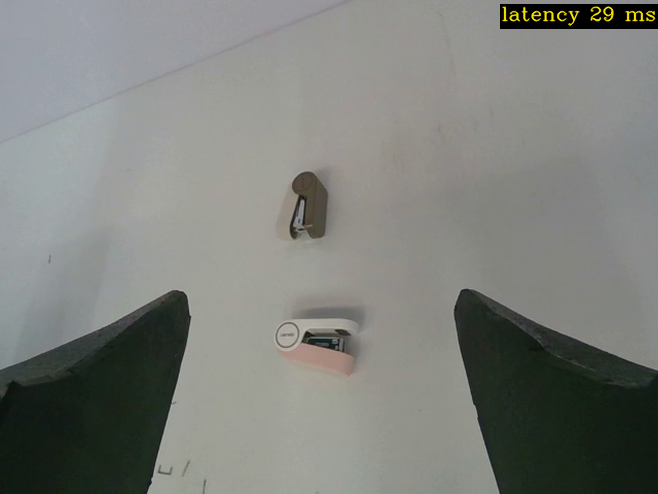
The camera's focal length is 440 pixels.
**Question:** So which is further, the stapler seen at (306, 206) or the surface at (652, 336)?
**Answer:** stapler seen at (306, 206)

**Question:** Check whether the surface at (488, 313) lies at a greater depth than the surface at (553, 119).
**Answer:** No

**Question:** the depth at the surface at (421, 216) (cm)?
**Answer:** 38.1

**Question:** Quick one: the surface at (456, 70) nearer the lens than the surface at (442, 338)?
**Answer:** No

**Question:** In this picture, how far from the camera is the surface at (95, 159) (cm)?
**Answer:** 63.1

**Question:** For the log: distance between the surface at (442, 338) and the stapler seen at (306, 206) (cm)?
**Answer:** 16.5

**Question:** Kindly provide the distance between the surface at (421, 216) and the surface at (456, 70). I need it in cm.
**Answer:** 17.1

